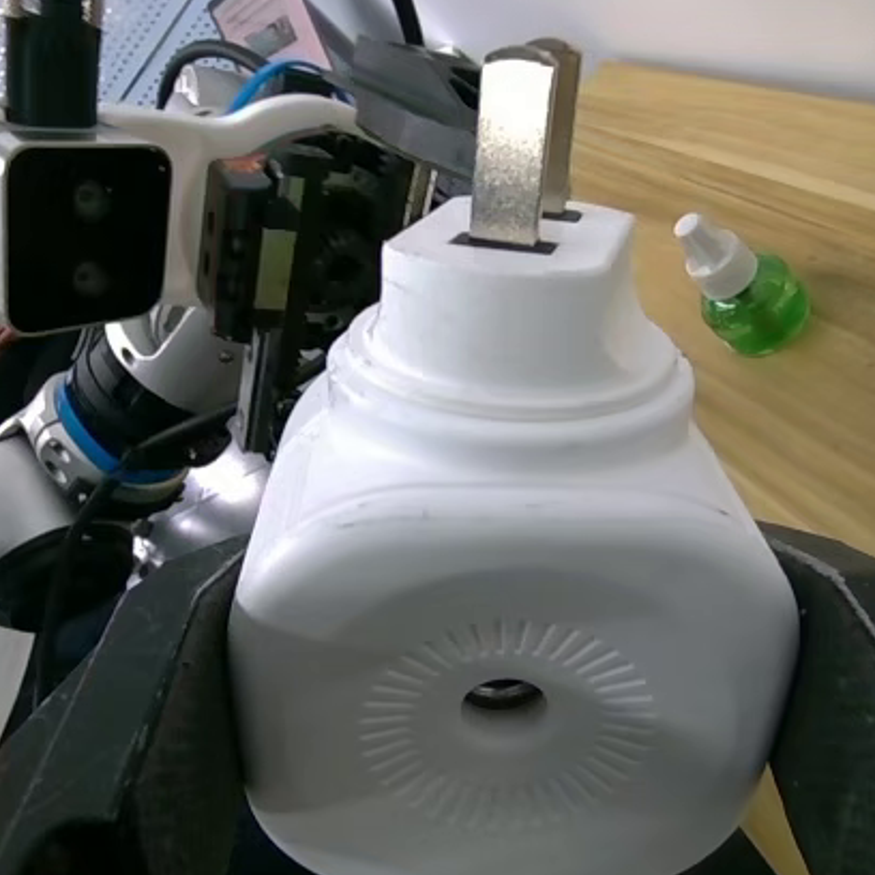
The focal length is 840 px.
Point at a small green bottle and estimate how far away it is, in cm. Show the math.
Position in the image: (753, 307)
Edges: (701, 314), (762, 254)
Size in pixels = √((762 - 701)² + (314 - 254)²) = 86 px
Real size ≈ 3.8 cm
Distance = focal length · real size / size in pixels = 840 · 3.8 / 86 = 37.1 cm
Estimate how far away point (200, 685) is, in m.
0.074
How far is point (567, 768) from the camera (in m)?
0.087
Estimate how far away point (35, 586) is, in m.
0.347
